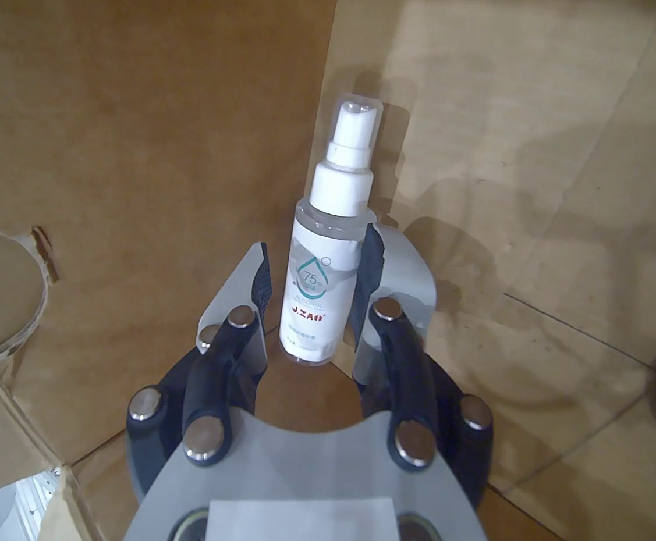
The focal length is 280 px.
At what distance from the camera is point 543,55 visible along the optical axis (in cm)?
8.0

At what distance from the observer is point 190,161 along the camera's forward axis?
99mm

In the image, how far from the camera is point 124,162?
0.082m

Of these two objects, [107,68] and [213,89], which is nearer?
[107,68]

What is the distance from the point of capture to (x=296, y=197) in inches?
6.19

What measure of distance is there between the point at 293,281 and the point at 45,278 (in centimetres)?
9.2

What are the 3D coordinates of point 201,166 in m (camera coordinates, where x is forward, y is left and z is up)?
(0.103, 0.050, 0.040)

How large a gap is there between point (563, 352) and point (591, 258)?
40 mm

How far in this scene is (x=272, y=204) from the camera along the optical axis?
0.475 feet

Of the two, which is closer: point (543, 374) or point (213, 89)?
point (213, 89)

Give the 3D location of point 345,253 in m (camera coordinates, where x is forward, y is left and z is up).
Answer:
(0.122, -0.006, 0.007)

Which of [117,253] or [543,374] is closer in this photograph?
[117,253]

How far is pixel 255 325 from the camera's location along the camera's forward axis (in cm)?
8.4

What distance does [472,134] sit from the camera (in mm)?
101

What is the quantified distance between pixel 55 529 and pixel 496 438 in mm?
222

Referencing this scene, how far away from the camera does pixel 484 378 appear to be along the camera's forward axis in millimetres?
138

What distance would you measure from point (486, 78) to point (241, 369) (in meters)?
0.124
